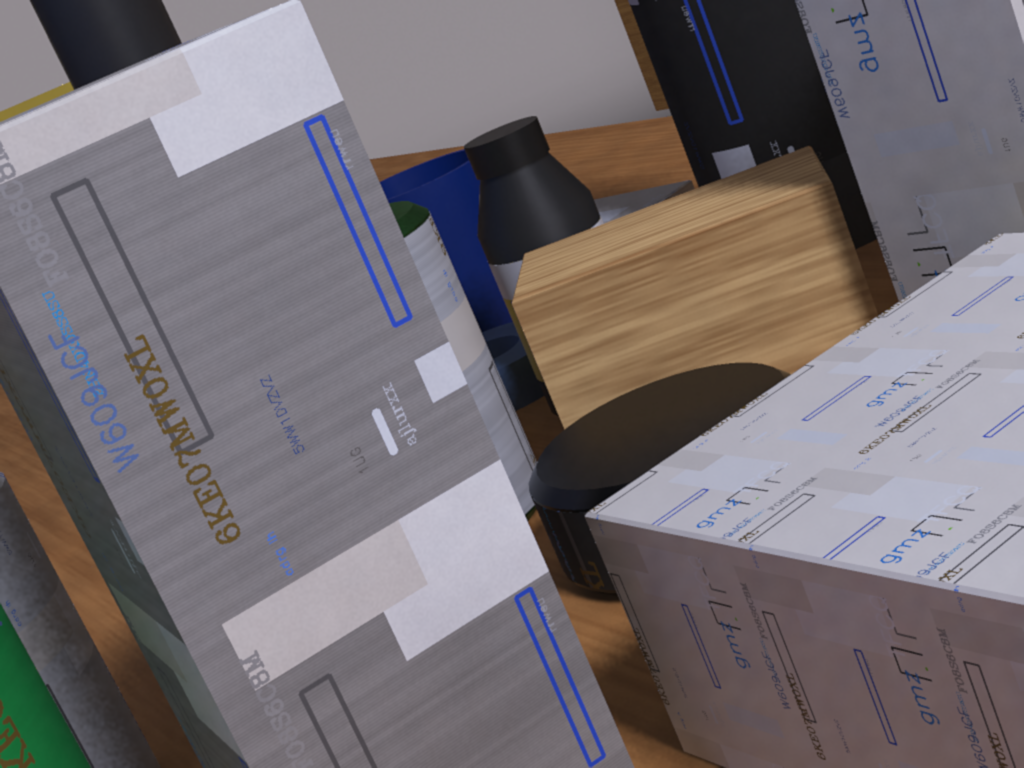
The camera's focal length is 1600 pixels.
Depth estimate for the block at (x=695, y=286), please. Round it. Tell me briefly. 0.52m or so.
The point at (x=711, y=12) or the point at (x=259, y=206): which one is nearer the camera? Tell me briefly. Should be the point at (x=259, y=206).
Is the point at (x=405, y=216) less than 0.8m out from the lens? Yes.
What's the 3D distance the block at (x=695, y=286) to the point at (x=238, y=131)? Round it. Tell me briefly. Roughly 0.26m.
Let me know the depth of the point at (x=238, y=131). Round it. Answer in a sentence. The point at (x=238, y=131) sits about 0.29m away.
What's the distance between the point at (x=405, y=216) and the point at (x=348, y=447)? Round it. Tell me briefly. Around 0.21m, point to point.
